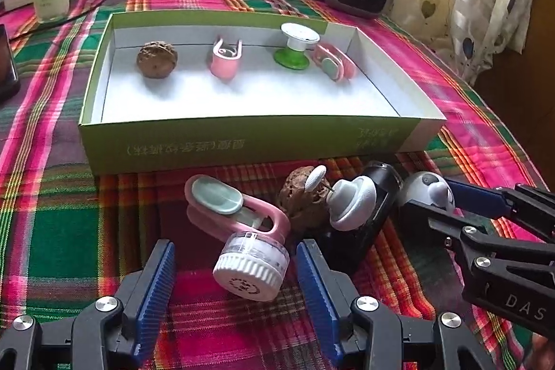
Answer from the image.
In a depth visualization where nearer surfaces are drawn brighter, which would appear brighter, the walnut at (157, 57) or the white cap at (253, 264)?
the white cap
Scanning the image from left to right, is the white cap at (253, 264) passed before the walnut?
no
After an up-down flip of the picture, where would the walnut sit relative to the white cap at (253, 264): left or right?
left
If a lamp at the camera lit two equally pale objects, which would get more light, the white cap at (253, 264) or the walnut?
the white cap
